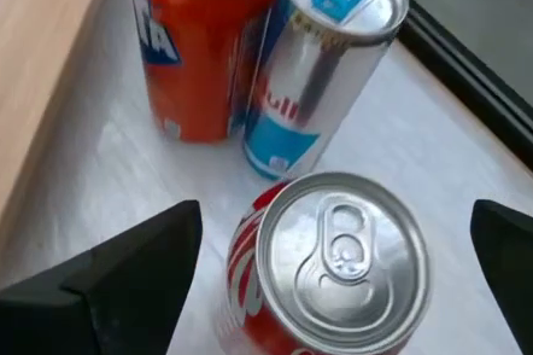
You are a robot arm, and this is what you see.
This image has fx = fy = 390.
Am I, at my fingertips, closer than 30 mm to the red Coca-Cola can at (327, 273)? Answer yes or no.
Answer:
Yes
